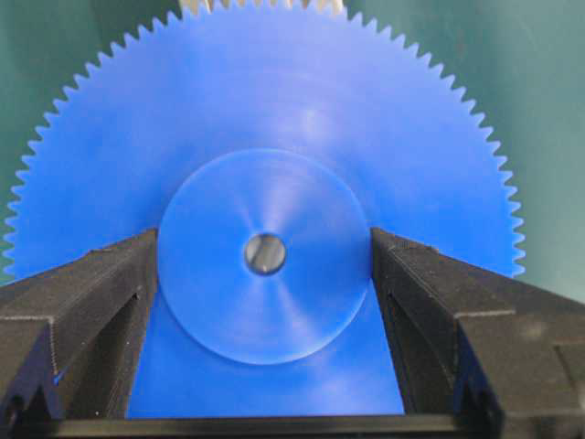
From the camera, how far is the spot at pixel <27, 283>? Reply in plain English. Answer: I'd estimate 11.7 cm.
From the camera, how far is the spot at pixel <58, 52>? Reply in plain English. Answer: I'd estimate 26.1 cm.
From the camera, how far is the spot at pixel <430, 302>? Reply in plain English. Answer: I'd estimate 11.3 cm.
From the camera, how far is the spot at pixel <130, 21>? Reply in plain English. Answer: I'd estimate 25.3 cm.
